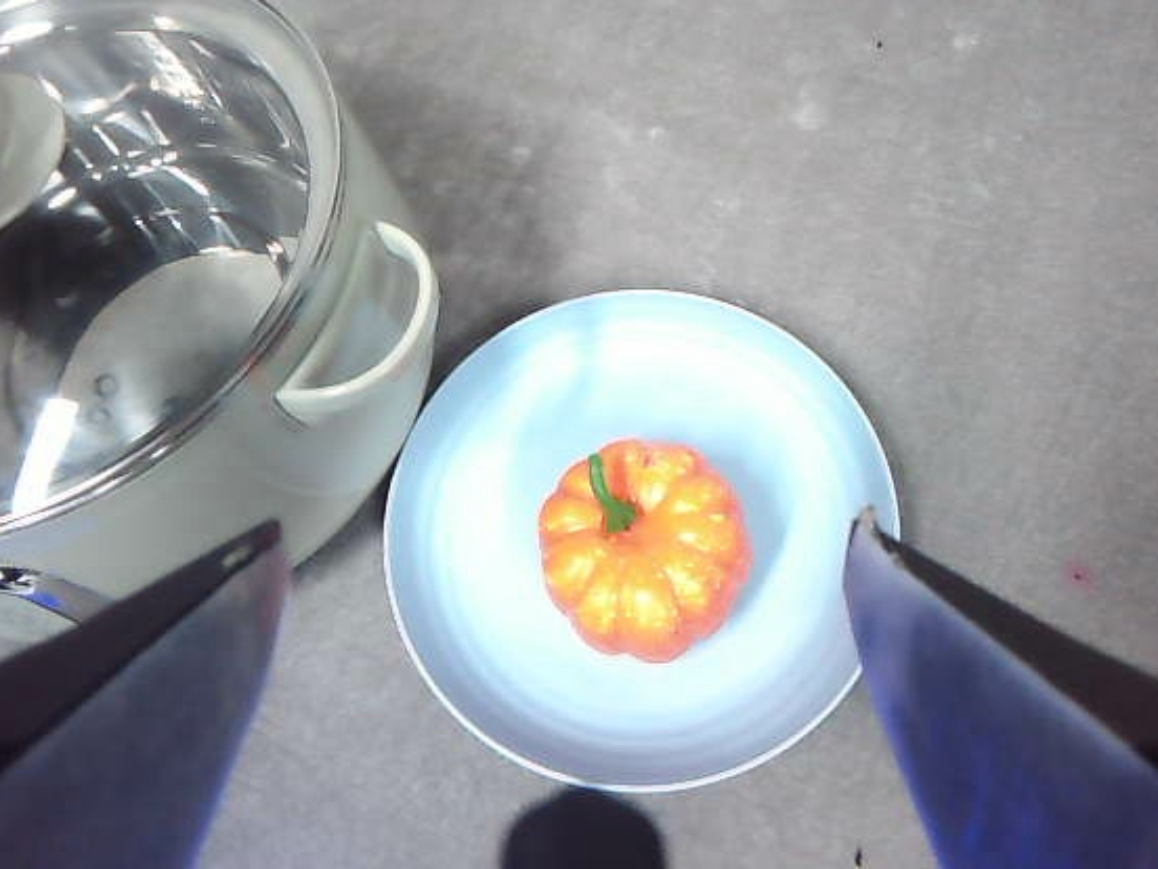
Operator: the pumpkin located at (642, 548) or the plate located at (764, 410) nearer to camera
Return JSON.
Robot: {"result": "pumpkin"}
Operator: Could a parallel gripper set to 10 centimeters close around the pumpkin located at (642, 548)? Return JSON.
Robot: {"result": true}
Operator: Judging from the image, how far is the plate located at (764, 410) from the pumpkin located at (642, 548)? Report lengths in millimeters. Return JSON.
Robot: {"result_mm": 101}
